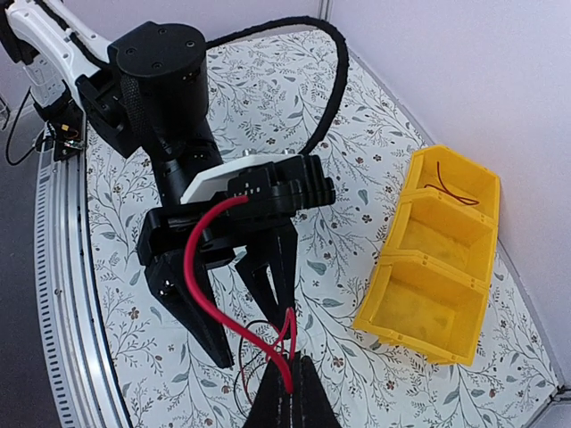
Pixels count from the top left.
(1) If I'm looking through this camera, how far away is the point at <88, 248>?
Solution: Roughly 0.45 m.
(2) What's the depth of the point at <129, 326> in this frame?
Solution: It's 0.40 m away.
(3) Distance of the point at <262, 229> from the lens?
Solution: I'd say 0.21 m.
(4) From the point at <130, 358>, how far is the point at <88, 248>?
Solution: ~0.21 m
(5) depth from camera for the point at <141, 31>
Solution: 0.16 m, roughly.
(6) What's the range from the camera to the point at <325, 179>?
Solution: 0.14 m or so.
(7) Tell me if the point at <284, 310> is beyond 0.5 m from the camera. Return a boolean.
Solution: false
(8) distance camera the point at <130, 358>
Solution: Its depth is about 0.38 m.
